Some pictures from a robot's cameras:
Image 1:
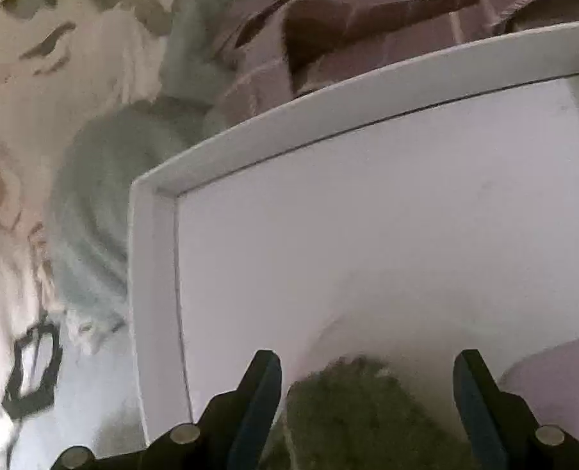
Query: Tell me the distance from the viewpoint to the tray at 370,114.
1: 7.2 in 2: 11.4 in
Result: 1
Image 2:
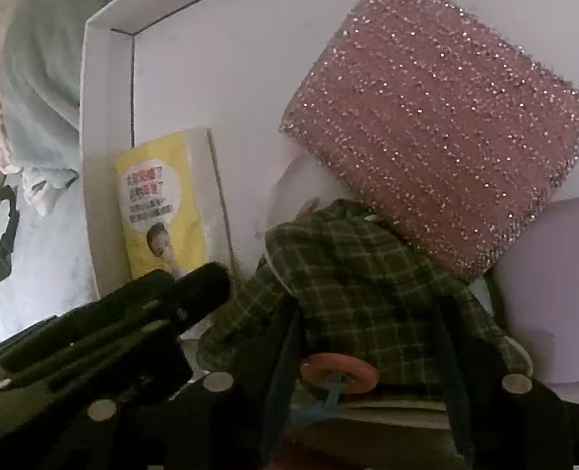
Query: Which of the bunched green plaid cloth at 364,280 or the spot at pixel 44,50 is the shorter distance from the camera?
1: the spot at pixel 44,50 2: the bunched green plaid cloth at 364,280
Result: 2
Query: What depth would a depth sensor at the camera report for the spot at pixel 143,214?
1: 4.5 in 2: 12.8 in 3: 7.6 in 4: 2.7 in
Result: 3
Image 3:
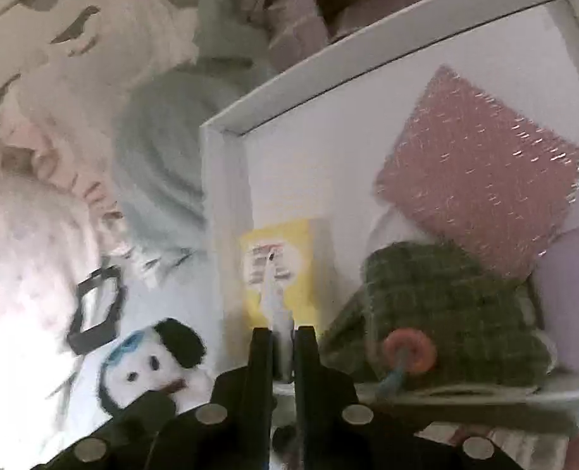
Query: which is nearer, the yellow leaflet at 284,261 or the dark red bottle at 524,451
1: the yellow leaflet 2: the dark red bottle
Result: 2
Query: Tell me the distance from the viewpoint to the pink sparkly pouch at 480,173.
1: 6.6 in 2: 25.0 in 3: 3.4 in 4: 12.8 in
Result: 1
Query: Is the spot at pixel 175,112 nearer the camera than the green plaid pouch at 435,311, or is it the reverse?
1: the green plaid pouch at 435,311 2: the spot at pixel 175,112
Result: 1
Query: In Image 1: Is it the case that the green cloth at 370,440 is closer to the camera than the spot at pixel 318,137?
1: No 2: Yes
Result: 2
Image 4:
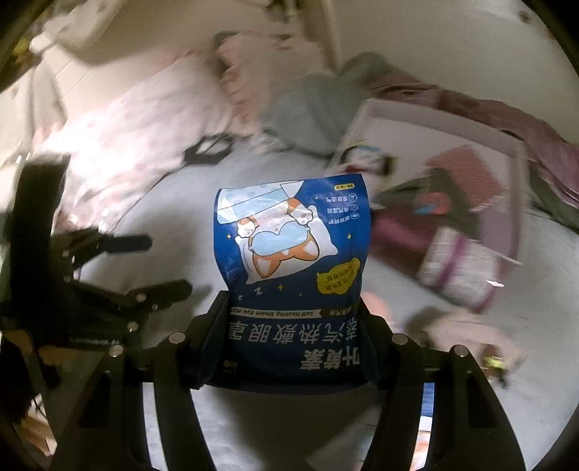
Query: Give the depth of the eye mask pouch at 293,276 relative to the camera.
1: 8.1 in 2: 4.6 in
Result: 2
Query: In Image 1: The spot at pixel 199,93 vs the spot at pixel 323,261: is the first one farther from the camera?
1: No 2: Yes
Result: 2
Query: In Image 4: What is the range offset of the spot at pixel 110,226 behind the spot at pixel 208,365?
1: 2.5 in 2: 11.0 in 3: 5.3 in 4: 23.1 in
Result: 2
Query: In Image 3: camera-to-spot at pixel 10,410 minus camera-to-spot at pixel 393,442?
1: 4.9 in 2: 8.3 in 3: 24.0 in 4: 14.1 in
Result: 4
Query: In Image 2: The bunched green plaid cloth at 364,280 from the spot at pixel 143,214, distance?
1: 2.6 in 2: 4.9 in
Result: 2
